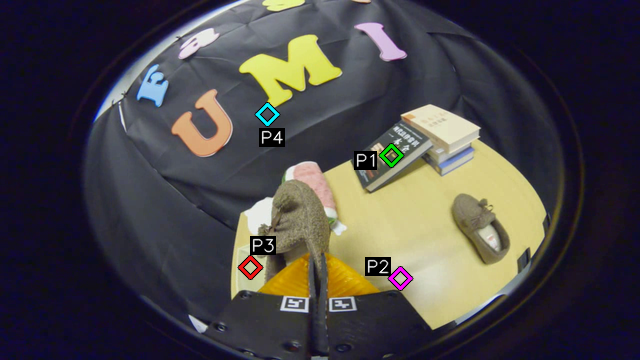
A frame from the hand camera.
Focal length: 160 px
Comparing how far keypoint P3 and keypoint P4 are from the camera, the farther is keypoint P4.
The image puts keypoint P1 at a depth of 48.1 cm.
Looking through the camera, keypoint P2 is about 27.1 cm away.
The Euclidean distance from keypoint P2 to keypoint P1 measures 41.2 cm.
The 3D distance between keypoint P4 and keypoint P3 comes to 66.0 cm.
